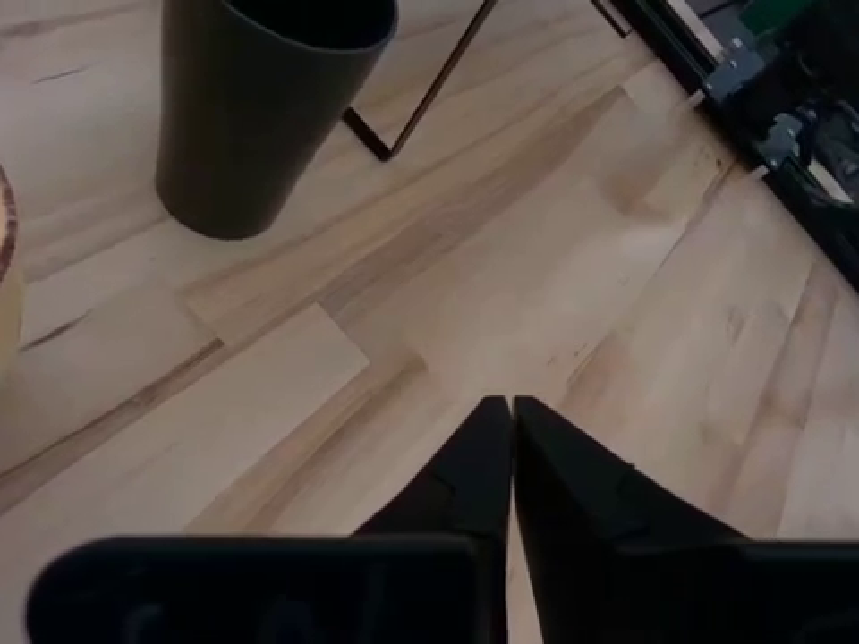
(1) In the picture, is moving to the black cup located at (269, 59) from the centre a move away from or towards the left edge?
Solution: towards
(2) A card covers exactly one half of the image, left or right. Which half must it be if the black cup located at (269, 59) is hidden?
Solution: left
